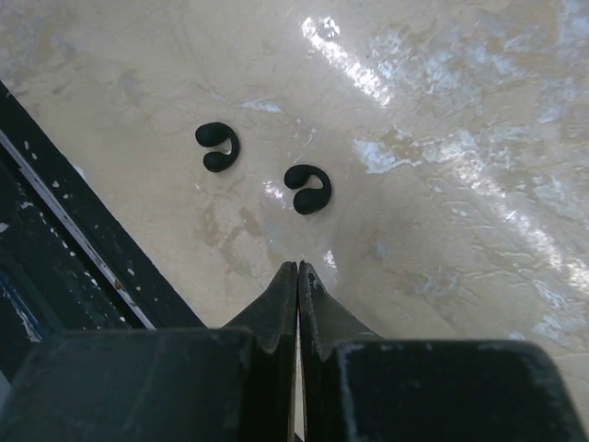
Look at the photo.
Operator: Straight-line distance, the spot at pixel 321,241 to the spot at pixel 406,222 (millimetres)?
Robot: 45 millimetres
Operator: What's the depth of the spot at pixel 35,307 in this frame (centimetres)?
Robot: 25.2 centimetres
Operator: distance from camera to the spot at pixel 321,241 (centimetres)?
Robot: 19.5 centimetres
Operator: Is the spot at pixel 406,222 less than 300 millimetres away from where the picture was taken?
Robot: yes
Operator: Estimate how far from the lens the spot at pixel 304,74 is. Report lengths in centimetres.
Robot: 19.3 centimetres
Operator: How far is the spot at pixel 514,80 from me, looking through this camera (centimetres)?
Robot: 16.4 centimetres
